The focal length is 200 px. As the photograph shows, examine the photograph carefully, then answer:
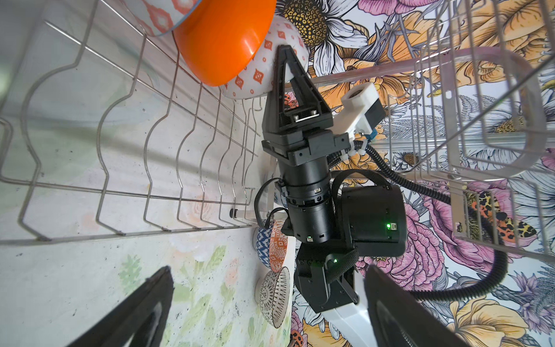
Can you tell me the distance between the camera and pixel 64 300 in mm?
150

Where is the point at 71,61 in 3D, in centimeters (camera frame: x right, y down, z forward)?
(-16.5, -8.4, 14.7)

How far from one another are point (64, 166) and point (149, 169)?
0.227 feet

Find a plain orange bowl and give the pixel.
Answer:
(221,41)

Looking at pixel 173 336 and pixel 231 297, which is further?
pixel 231 297

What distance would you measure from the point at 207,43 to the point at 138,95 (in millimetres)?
99

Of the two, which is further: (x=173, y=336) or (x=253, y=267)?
(x=253, y=267)

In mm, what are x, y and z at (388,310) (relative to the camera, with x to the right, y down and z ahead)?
(45, 51, 82)

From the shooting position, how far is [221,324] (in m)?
0.341

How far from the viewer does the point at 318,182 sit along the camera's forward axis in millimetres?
218

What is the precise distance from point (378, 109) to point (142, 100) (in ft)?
0.875

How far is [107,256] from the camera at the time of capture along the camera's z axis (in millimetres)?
176

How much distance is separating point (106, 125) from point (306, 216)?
0.216 metres

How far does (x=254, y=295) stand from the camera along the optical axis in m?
0.455

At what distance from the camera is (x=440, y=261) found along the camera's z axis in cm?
69.1

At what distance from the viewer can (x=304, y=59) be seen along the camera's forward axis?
222 mm

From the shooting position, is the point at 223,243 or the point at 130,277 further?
the point at 223,243

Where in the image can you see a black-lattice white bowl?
[274,298]

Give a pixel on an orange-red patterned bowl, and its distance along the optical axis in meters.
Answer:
(277, 246), 0.489 meters

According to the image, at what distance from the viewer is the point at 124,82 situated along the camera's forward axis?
0.604ft
